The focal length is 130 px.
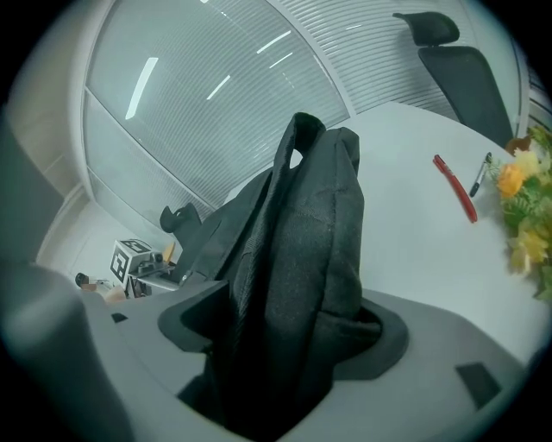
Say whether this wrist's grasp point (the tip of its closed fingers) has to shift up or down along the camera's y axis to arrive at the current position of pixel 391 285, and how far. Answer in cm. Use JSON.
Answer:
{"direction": "down", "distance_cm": 2.9}

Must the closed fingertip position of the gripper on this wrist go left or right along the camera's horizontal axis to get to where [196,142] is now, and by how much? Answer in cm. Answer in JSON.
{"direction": "left", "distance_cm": 44.4}

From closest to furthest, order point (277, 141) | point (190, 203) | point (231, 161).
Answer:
point (277, 141)
point (231, 161)
point (190, 203)

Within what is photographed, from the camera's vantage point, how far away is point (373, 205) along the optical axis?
19.7 centimetres

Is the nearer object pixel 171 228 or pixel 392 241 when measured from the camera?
pixel 392 241

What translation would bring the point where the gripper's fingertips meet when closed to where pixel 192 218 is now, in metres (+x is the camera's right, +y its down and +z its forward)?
(-0.583, -0.062, 0.717)

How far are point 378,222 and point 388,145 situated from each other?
23.5 cm

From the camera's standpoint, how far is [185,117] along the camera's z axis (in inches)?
19.25

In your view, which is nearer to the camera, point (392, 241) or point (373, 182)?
point (392, 241)

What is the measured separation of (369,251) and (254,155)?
67.2cm

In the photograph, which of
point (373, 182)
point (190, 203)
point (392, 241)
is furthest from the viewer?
point (190, 203)

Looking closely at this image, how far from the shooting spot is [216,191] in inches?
33.74

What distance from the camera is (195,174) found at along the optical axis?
760mm

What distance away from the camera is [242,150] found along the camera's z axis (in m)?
0.630

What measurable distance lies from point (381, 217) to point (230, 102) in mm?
700

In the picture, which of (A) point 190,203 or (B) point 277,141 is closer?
(B) point 277,141

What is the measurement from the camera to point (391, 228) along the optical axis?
15.8 centimetres

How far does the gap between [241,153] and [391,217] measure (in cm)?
69.6

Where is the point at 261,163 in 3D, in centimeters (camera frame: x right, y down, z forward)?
(-8.3, -31.0, 67.9)

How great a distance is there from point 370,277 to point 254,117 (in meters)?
0.694

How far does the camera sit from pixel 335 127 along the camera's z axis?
0.471 metres

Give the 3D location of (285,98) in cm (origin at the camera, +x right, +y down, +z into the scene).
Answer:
(3.8, -51.2, 43.2)

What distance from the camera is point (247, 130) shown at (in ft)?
1.807

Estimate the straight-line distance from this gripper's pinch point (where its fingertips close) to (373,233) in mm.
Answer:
175

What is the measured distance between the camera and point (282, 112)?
47.8 cm

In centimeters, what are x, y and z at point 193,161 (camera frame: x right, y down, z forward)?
(-51.3, -36.5, 68.4)

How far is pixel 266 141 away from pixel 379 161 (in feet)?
1.688
